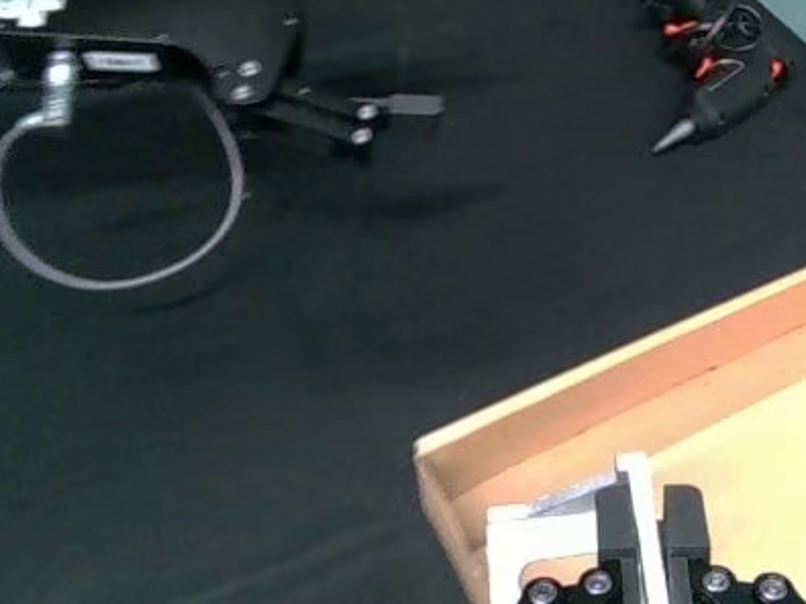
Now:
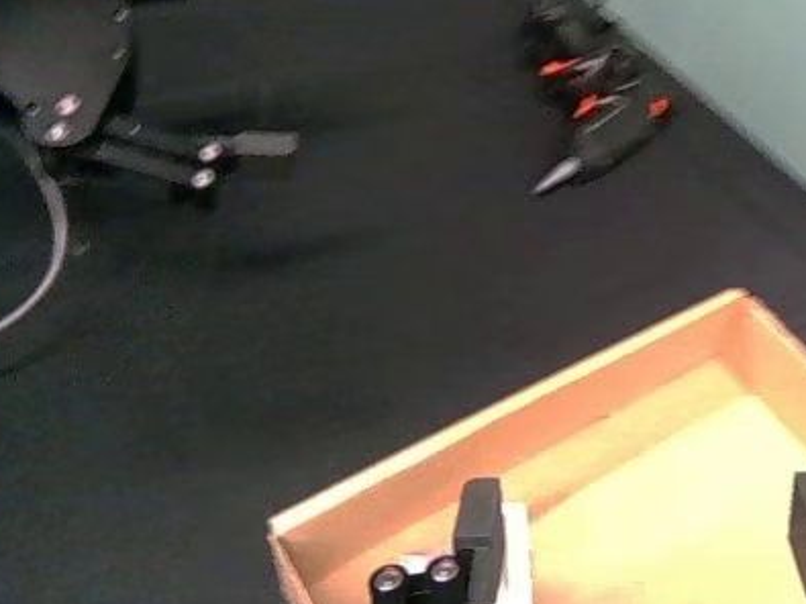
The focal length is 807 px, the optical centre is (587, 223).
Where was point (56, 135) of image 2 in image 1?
[240, 95]
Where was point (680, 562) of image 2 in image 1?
[783, 506]
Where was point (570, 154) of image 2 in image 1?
[689, 113]
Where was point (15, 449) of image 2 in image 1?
[200, 366]
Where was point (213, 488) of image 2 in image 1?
[363, 410]
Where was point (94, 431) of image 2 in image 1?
[263, 355]
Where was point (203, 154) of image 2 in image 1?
[361, 113]
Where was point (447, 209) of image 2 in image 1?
[569, 166]
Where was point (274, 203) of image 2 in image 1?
[412, 156]
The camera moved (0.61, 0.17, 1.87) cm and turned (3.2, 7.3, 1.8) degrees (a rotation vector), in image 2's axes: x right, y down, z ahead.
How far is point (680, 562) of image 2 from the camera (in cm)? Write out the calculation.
In image 1: (783, 506)
Lens distortion: small
Corrected for the turn = (783, 506) rotated by (-3.2, -7.3, -1.8) degrees = (689, 546)
Disparity in y = 546 - 562 = -16 px
Pixels from centre = 546 - 223 = 323 px
Depth = (focal length · move down - pixels from centre · move ahead) / disparity = (807 · 0.17 - 323 · 1.87) / (-16) = (137.19 - 604.01) / (-16) = -466.82 / (-16) = 29.2 cm
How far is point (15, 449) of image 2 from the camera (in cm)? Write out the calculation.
In image 1: (200, 366)
Lens distortion: too large to triangulate
Depth ≈ 27.1 cm
